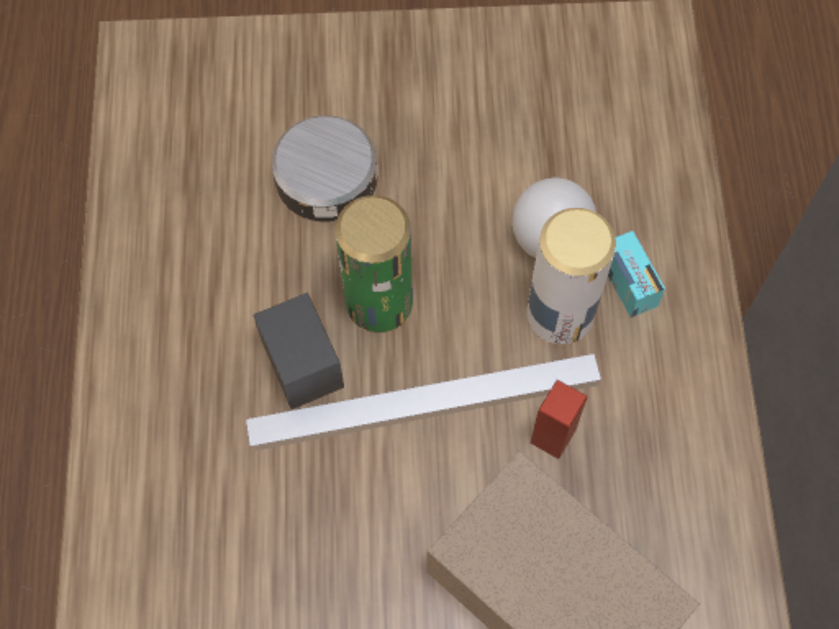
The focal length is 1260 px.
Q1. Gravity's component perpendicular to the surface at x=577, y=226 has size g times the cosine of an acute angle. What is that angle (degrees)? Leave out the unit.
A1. 0

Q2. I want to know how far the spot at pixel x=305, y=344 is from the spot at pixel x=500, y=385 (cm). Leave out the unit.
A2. 15.2

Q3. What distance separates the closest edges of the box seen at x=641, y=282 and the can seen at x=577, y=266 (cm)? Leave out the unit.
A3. 2.4

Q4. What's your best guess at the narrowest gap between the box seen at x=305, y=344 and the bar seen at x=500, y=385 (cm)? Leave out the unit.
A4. 0.5

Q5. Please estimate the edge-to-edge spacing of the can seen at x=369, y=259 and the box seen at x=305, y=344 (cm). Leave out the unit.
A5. 2.6

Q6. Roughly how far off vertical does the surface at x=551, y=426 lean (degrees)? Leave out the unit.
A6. 1

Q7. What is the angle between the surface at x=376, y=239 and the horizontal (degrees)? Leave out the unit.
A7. 0

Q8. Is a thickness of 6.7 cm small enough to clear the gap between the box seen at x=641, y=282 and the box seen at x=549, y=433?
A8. yep

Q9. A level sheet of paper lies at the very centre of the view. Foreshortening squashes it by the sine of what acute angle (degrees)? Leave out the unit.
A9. 66

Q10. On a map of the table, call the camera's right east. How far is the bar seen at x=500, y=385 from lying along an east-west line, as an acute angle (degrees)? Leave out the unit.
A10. 11

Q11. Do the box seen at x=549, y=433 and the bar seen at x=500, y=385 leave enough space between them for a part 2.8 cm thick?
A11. nope

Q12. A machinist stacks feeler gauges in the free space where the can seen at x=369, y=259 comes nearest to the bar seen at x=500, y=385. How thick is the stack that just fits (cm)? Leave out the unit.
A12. 5.3

